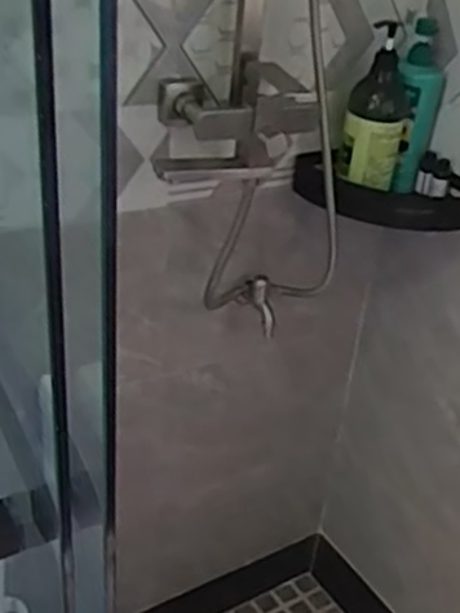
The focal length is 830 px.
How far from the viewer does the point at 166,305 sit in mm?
1291

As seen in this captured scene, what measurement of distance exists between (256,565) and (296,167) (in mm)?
922

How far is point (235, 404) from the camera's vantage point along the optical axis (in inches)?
63.07

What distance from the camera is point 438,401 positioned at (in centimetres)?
141.3

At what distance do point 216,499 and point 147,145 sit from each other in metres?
0.791

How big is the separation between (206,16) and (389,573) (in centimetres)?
111.5

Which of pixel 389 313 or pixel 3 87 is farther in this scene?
pixel 389 313

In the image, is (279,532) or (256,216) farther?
(279,532)

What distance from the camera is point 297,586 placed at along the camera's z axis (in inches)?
68.03

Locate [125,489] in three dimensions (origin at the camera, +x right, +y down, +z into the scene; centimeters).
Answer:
(-18.3, 32.4, 147.1)

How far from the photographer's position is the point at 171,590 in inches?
66.99

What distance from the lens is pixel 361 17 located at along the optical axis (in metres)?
1.228

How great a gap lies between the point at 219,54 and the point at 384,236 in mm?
380

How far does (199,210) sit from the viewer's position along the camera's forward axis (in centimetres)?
121.1

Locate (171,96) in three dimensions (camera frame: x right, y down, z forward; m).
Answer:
(-0.075, -0.274, 1.120)

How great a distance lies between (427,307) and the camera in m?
1.412

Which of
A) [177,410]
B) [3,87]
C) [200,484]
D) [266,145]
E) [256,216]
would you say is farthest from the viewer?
[200,484]

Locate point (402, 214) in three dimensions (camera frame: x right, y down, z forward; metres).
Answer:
(0.267, -0.142, 1.272)

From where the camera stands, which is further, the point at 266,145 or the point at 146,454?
the point at 146,454

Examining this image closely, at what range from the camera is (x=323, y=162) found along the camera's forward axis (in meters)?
1.271

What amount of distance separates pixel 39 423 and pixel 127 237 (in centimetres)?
29.9

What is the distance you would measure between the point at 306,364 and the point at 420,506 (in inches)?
13.73

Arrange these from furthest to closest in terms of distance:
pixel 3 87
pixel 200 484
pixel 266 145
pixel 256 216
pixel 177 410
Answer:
pixel 200 484 > pixel 177 410 > pixel 256 216 > pixel 266 145 > pixel 3 87
